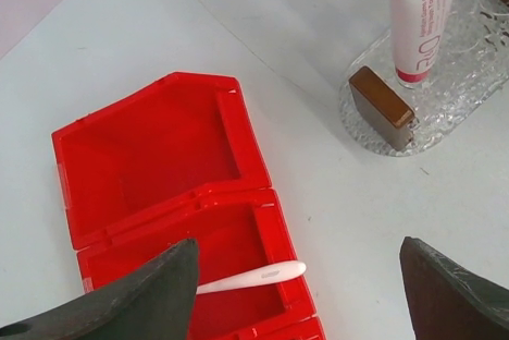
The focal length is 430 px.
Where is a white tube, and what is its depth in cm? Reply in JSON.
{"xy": [420, 5], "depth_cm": 23.0}
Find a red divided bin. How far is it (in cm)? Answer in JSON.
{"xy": [161, 169], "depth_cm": 45.5}
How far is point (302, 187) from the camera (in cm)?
42.1
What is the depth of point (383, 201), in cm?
40.1
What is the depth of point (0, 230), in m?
0.49
